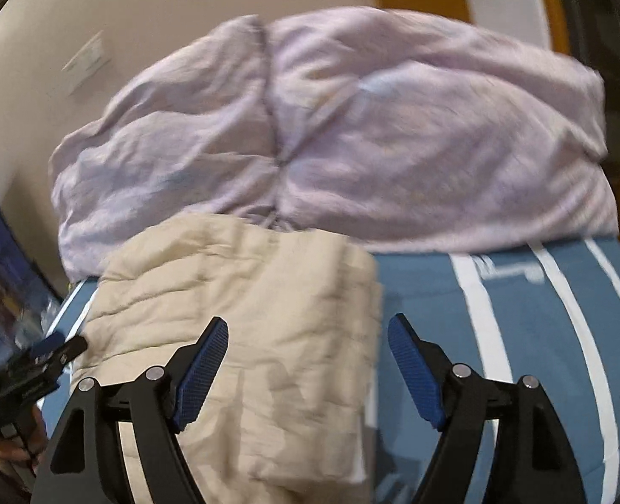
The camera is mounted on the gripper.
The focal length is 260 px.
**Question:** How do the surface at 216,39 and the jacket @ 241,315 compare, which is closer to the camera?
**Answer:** The jacket @ 241,315

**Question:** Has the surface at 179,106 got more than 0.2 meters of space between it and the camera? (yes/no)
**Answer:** Yes

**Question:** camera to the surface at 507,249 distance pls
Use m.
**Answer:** Around 0.274 meters

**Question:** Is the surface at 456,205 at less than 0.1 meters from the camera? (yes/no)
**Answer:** No

